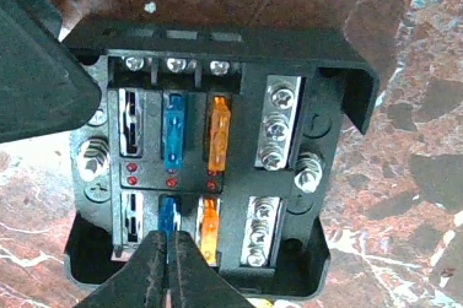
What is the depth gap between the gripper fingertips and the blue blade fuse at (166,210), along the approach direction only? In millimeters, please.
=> 8 millimeters
